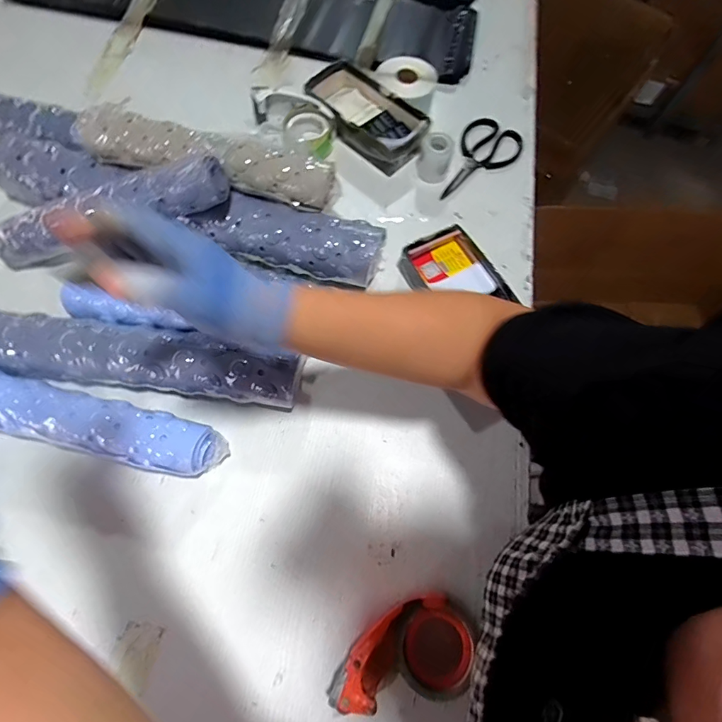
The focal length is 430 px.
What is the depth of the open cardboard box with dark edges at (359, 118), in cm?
76.6
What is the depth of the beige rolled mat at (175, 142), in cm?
60.3
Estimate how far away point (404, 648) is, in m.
0.433
